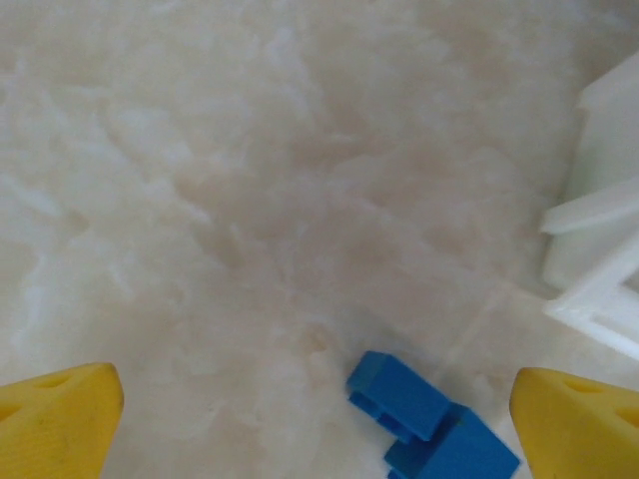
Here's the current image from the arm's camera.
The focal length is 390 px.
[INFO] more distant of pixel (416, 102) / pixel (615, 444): pixel (416, 102)
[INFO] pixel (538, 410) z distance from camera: 8.4 centimeters
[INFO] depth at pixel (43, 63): 18.9 centimeters
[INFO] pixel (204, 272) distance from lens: 18.2 centimeters
